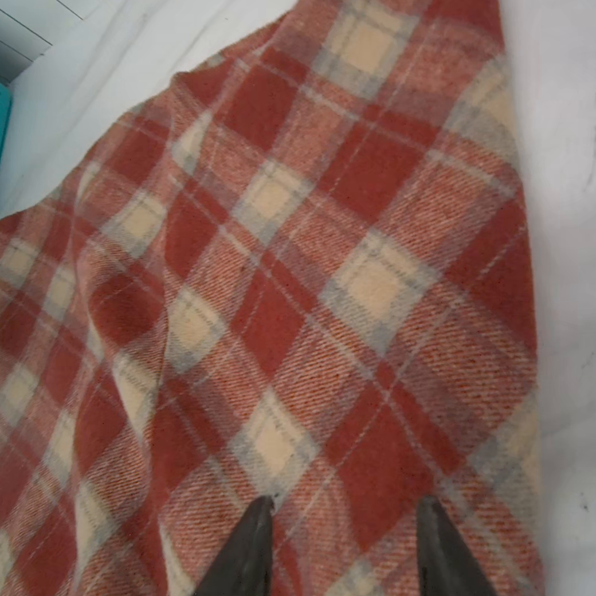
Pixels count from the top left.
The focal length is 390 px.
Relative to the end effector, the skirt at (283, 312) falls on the left.
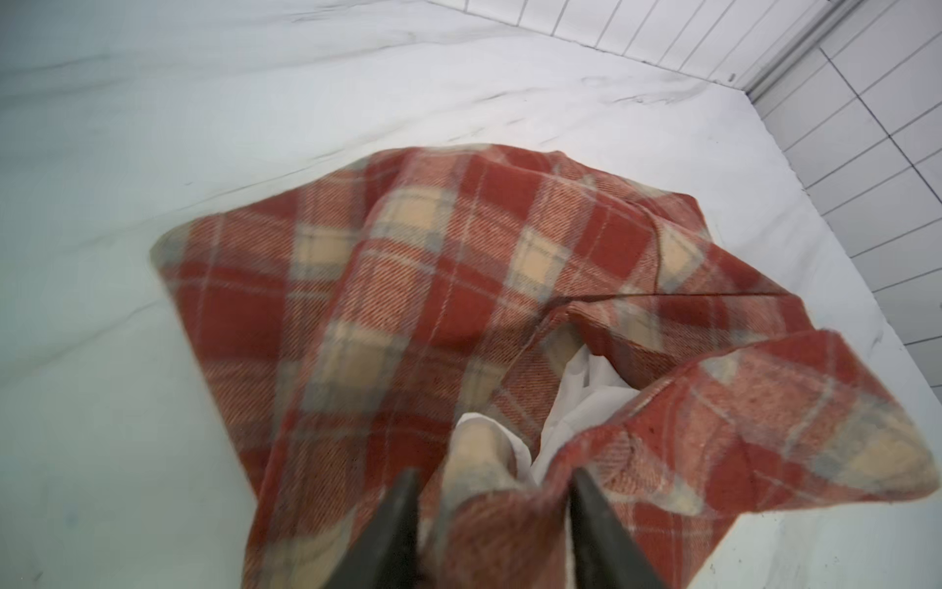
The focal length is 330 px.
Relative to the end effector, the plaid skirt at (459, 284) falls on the left.
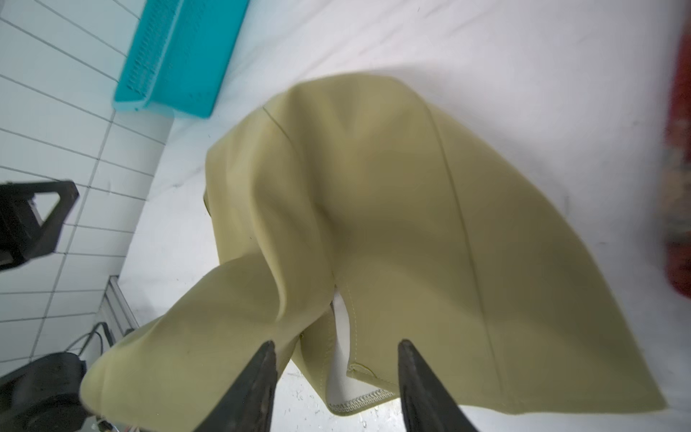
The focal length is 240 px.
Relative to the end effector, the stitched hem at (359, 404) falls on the right.
